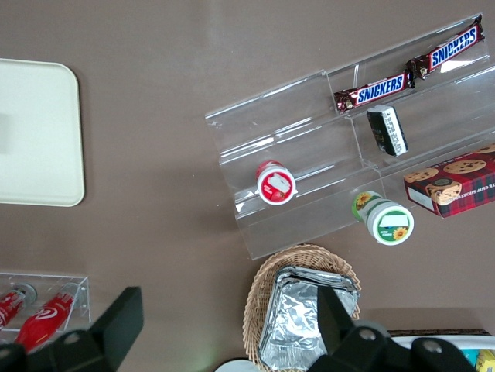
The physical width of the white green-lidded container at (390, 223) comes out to five centimetres.
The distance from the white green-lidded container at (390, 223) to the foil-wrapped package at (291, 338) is thirty-three centimetres.
